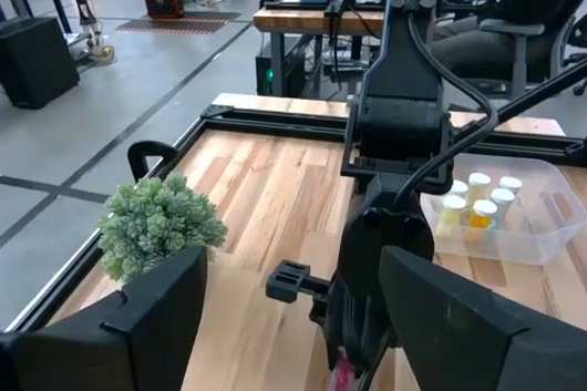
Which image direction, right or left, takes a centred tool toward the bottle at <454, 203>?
right
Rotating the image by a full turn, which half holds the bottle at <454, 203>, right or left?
right
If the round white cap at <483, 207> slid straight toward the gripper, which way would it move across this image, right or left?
left
